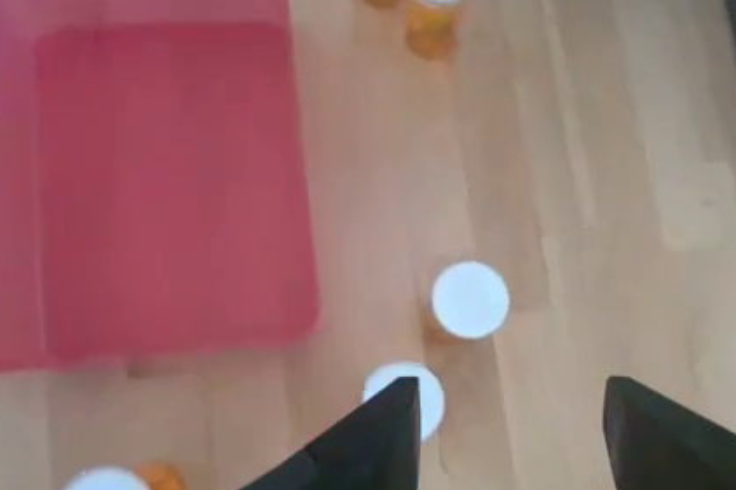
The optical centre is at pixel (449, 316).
Q1. Report x, y, z in cm for the bottle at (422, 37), relative to the camera, with axes x right, y down, z forward.
A1. [-1.7, -19.7, 40.3]

